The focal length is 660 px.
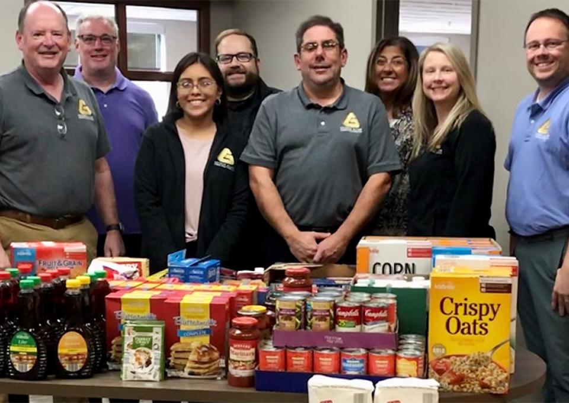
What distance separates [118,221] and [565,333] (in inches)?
82.4

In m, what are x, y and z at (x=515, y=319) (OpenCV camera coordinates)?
(0.60, 0.30, 1.70)

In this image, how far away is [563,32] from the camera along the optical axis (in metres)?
2.71

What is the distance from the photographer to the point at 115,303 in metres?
1.78

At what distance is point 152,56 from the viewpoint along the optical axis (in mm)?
8047

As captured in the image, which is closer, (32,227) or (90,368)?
(90,368)

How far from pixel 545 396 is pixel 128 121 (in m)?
2.42

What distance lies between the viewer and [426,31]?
1043cm

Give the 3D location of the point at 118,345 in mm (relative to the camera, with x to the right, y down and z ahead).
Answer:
(-450, 392, 1786)

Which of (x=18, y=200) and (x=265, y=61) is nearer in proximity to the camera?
(x=18, y=200)

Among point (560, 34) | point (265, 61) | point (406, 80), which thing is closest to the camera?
point (560, 34)

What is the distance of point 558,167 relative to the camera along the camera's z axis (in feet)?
8.57

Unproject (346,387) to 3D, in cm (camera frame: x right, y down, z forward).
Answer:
(15, 44, 154)

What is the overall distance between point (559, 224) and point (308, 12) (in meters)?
3.52

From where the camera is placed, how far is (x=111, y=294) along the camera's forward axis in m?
1.81

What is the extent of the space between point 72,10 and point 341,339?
6.66 meters

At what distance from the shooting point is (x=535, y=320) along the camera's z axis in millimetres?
2848

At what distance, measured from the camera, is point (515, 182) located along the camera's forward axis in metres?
2.83

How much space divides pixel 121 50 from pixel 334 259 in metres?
5.56

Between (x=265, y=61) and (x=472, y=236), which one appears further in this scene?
(x=265, y=61)

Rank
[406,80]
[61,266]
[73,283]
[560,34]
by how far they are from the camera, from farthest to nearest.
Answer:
1. [406,80]
2. [560,34]
3. [61,266]
4. [73,283]

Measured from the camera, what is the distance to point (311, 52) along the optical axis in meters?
2.86

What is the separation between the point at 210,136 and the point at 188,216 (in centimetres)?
37
